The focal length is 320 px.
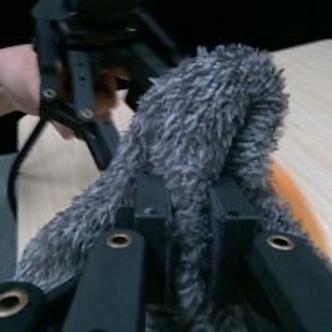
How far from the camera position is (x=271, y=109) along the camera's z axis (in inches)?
3.65

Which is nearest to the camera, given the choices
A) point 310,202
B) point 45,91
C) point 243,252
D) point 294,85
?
point 243,252

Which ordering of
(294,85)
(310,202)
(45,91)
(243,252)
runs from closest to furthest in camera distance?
(243,252) < (45,91) < (310,202) < (294,85)

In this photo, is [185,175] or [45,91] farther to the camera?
[45,91]

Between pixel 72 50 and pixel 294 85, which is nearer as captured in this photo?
pixel 72 50

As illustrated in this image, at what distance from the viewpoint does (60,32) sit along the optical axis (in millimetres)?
185

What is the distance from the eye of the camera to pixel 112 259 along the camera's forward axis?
62mm

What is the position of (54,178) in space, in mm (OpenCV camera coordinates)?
(-128, 15, 363)

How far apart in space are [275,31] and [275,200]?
0.812m

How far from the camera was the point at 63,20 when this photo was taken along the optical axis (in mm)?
187

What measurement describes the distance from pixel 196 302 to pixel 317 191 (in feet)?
0.897

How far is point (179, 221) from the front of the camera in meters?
0.084

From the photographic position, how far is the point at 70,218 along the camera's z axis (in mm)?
89

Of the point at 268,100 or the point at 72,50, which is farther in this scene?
the point at 72,50

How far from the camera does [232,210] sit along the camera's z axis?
0.075 metres

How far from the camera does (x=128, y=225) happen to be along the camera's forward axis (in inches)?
3.09

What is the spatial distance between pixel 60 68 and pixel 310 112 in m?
0.349

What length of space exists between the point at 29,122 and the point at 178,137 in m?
0.441

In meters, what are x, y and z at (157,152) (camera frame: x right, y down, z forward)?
(-0.002, -0.004, 0.088)

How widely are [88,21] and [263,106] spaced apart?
0.499 ft

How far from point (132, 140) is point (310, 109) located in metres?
0.401

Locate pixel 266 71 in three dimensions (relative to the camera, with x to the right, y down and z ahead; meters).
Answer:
(0.028, -0.027, 0.091)

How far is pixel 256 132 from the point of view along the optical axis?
9.2 centimetres
